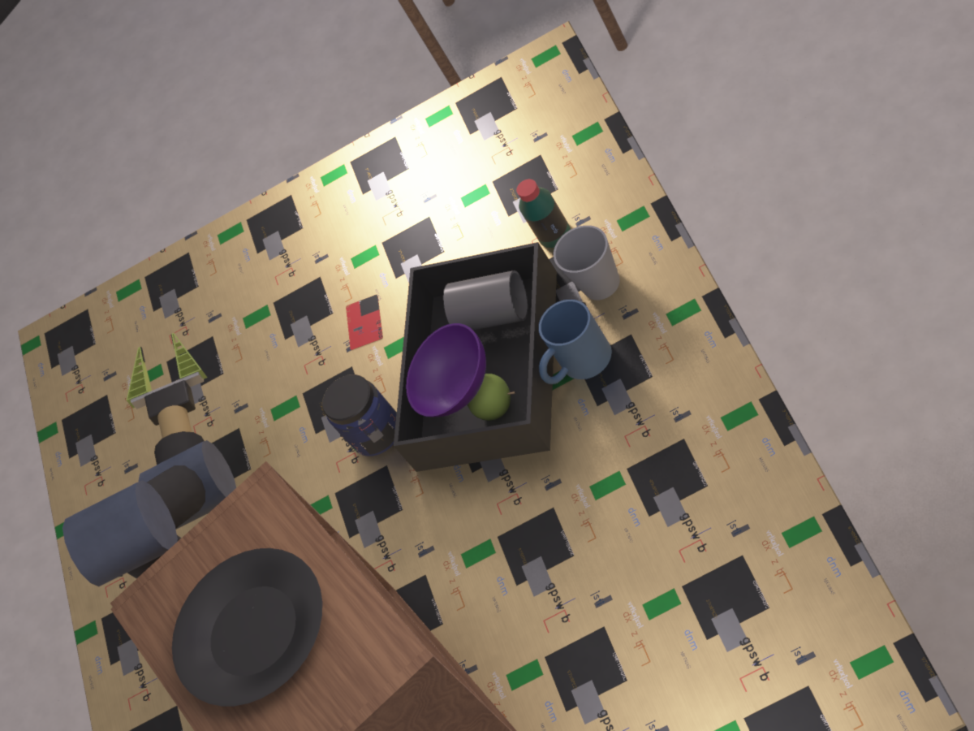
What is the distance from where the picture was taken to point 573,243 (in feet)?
7.982

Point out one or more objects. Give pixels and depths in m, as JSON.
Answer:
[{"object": "cup", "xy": [588, 261], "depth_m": 2.462}]

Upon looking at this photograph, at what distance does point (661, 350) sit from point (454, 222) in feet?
1.454

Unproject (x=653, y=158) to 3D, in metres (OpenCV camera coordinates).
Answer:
(0.363, -0.449, 3.757)

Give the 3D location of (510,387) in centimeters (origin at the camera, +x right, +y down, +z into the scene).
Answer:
(3.4, 3.1, 242.3)

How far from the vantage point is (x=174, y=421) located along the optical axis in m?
2.466

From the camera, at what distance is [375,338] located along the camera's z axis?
2573 millimetres

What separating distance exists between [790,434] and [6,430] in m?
2.426

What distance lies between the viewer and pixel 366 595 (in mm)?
1900

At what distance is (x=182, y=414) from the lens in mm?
2480

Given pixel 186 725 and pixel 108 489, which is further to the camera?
pixel 108 489

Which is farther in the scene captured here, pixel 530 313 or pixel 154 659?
pixel 530 313

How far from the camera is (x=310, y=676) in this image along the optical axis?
1873mm

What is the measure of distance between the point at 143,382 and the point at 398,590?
528 mm

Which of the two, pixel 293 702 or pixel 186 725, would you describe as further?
pixel 186 725

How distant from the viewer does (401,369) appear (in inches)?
95.37

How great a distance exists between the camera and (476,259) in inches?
97.74

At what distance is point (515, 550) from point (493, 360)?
0.310 meters
